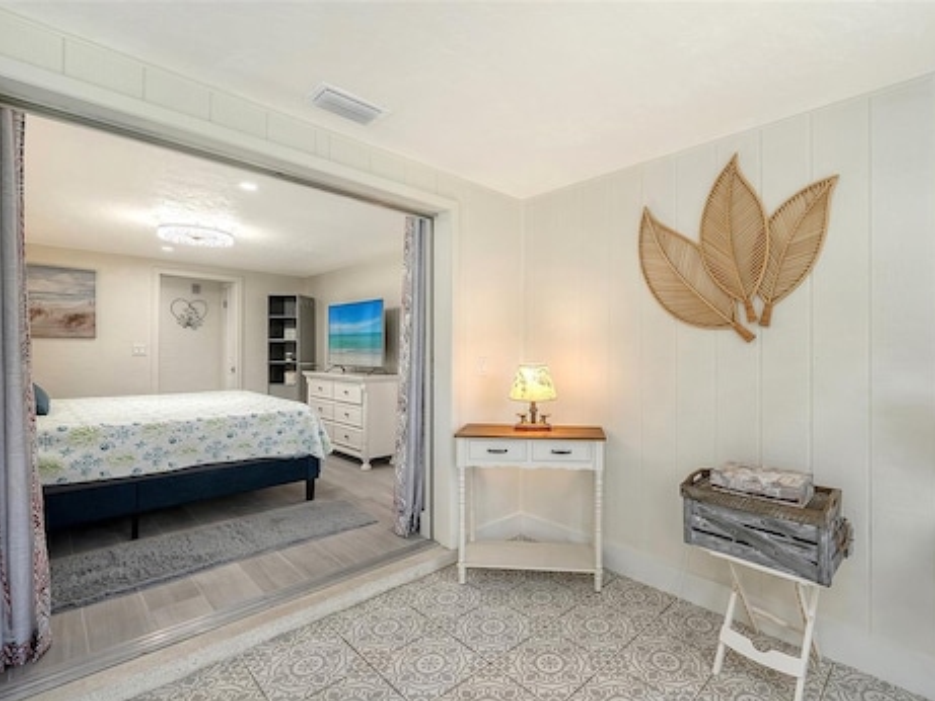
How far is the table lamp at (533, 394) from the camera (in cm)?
261.0
